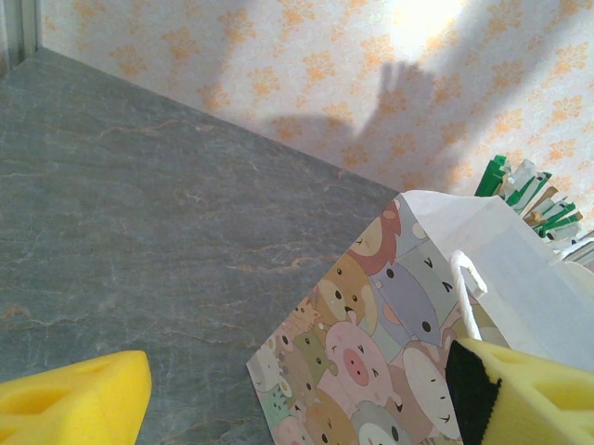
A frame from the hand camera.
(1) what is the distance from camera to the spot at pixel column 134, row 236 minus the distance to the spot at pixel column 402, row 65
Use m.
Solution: -0.166 m
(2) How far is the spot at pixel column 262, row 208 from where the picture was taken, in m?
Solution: 0.558 m
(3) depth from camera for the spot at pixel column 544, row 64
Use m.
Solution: 0.589 m
